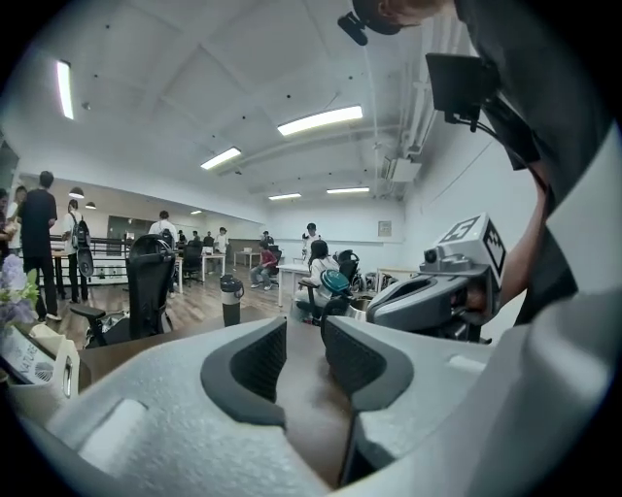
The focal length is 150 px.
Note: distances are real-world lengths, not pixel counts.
Input: The spot at pixel column 365, row 232 and the spot at pixel column 361, row 246: distance?
Output: 51 centimeters
Input: Camera-to-spot at pixel column 397, row 140 range?
Output: 237 centimeters
Input: Now determine: the spot at pixel column 239, row 261 or the spot at pixel column 366, row 183, which is farther from the camera?
Output: the spot at pixel column 239, row 261
Input: Checking: how far is the spot at pixel column 365, row 232 from my camera right now?
Output: 490 centimeters
Input: Are the camera and the spot at pixel column 328, row 196 less than 1300 centimeters apart?
Output: yes
Input: Give me the depth of the spot at pixel column 361, row 246.
Output: 494 centimeters
